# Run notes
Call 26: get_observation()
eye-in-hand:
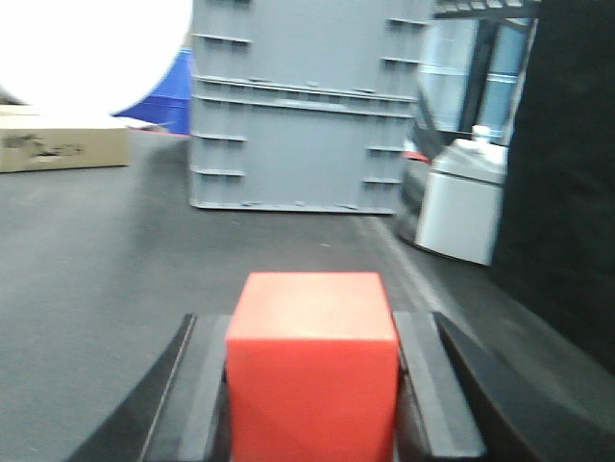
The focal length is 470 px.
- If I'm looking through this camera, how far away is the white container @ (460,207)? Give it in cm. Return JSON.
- {"value_cm": 75.6}
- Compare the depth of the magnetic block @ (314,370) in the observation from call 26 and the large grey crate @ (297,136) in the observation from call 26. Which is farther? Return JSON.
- {"value": "large grey crate"}
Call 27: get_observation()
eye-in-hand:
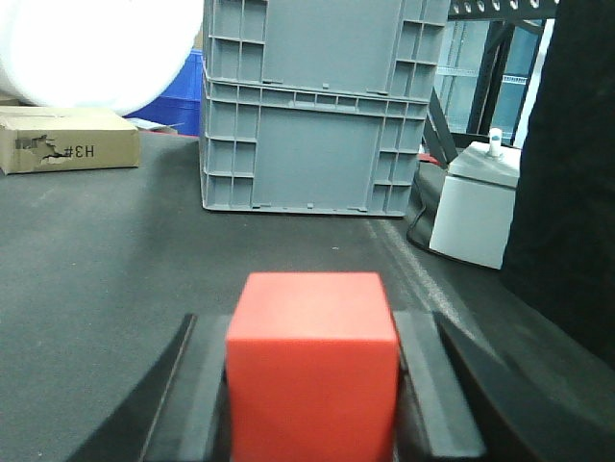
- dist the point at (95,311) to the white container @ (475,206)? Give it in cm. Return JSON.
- {"value_cm": 54.6}
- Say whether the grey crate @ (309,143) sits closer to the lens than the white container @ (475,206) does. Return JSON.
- {"value": false}
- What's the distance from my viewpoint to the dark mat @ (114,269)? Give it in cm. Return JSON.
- {"value_cm": 62.6}
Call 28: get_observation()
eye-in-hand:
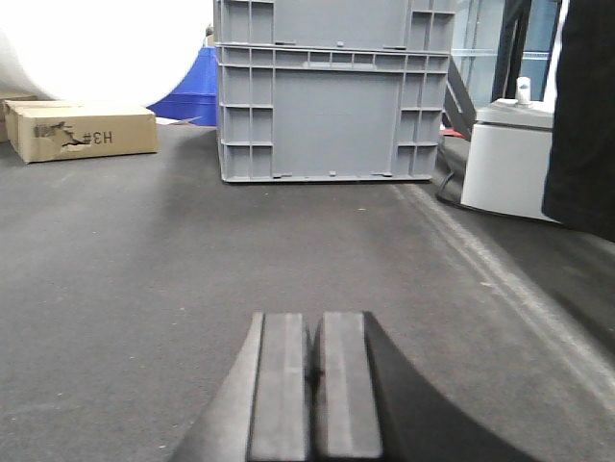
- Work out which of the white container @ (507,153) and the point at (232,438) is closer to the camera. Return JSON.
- {"value": "point at (232,438)"}
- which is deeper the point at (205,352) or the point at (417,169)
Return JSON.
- {"value": "point at (417,169)"}
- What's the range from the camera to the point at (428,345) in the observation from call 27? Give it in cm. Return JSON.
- {"value_cm": 10.2}
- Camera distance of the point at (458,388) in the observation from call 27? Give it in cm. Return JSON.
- {"value_cm": 8.8}
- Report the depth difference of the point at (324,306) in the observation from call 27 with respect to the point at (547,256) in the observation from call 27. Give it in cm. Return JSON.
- {"value_cm": -35.5}
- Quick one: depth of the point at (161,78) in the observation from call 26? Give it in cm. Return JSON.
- {"value_cm": 141.9}
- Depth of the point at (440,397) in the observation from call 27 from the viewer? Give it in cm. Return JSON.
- {"value_cm": 9.6}
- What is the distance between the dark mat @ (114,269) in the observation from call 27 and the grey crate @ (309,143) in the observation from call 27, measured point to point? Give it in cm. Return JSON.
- {"value_cm": 39.0}
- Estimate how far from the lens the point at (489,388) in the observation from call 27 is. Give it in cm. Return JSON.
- {"value_cm": 8.2}
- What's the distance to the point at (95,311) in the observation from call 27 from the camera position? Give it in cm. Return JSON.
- {"value_cm": 53.2}
